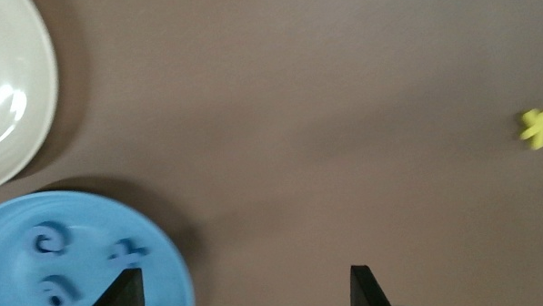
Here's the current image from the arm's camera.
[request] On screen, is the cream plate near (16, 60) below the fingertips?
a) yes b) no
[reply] b
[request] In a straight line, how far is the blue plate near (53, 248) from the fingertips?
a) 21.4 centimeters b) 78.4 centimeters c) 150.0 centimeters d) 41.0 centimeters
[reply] a
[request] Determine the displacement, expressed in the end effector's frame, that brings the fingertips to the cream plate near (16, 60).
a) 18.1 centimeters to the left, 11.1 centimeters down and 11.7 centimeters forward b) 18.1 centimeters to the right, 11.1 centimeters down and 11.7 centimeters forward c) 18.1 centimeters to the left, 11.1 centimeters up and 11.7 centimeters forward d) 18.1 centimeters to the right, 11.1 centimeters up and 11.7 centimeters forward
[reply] c
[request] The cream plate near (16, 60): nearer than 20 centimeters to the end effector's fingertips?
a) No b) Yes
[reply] a
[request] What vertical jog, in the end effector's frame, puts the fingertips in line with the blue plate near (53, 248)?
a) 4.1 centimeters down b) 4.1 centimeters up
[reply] a
